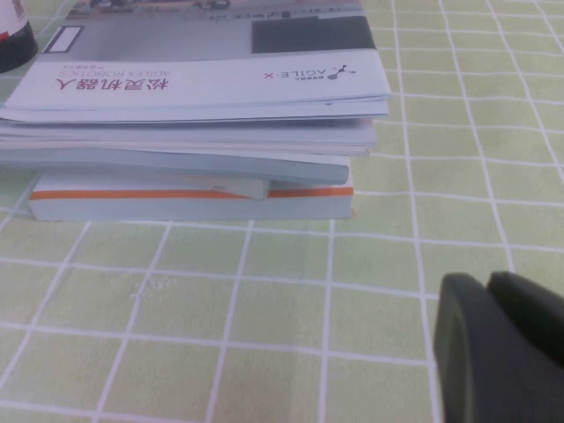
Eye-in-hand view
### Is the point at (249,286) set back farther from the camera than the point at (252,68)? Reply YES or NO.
NO

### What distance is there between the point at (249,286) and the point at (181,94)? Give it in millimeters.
Roughly 115 mm in a straight line.

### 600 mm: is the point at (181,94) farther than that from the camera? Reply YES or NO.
NO

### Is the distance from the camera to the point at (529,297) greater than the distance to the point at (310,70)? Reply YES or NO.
NO

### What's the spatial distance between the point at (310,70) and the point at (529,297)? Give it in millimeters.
238 mm or so.

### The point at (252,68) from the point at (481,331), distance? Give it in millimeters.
Approximately 259 mm.

